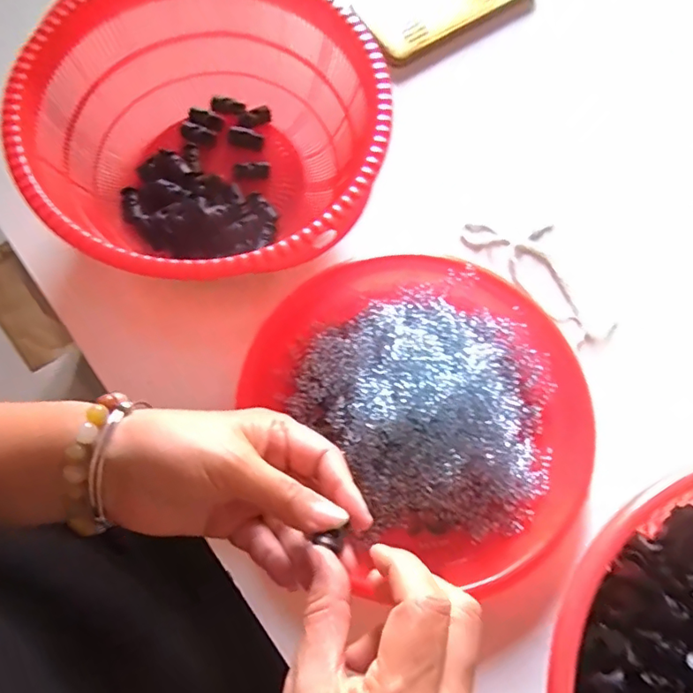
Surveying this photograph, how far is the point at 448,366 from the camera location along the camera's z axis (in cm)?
33.1

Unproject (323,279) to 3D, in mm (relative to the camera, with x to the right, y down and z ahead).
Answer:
(-16, -46, 375)

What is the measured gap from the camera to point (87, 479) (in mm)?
241

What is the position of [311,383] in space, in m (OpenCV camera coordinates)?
(-0.024, 0.025, 0.355)

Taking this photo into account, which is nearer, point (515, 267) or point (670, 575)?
point (670, 575)

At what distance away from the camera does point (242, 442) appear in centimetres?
25.5

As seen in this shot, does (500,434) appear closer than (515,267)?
Yes

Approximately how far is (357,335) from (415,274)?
0.199 feet

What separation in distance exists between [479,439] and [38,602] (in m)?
0.280

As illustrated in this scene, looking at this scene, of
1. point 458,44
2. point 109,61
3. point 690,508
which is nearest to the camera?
point 690,508

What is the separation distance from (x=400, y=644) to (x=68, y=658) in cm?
23.5

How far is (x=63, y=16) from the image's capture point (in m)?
0.346

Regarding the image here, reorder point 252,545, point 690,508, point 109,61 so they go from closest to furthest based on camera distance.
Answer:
point 252,545
point 690,508
point 109,61

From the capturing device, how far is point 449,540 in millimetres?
342

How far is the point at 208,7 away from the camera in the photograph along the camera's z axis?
0.391 meters

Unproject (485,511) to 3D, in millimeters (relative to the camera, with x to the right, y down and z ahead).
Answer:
(88, 105, 342)

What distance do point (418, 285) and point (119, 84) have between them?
26.3cm

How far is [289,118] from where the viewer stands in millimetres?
437

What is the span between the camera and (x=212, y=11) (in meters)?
0.394

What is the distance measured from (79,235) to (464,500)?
28.0 cm

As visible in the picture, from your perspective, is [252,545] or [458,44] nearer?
[252,545]

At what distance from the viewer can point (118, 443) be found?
0.790 ft
